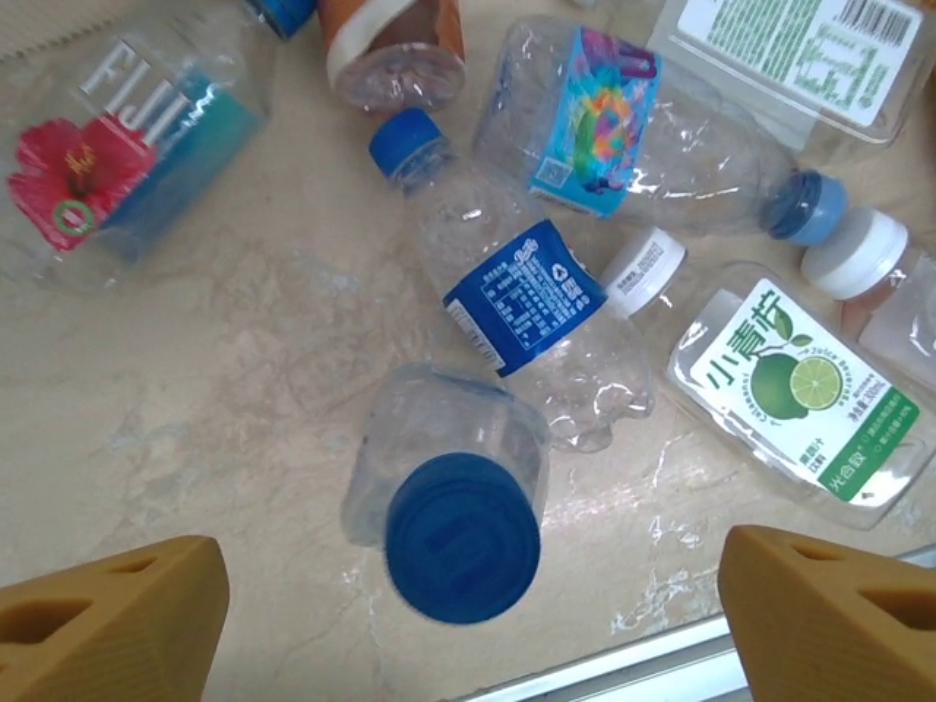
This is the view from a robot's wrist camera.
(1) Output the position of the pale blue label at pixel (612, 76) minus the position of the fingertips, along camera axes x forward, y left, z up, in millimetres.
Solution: 126, -57, 139
